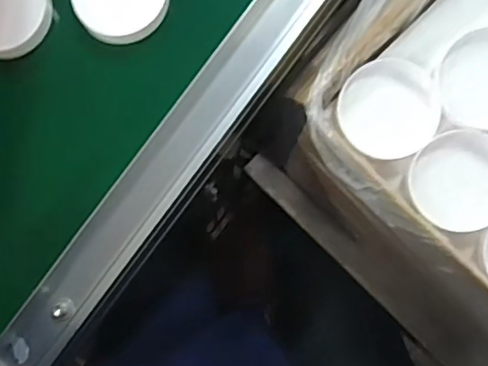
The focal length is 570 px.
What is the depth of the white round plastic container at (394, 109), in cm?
45.7
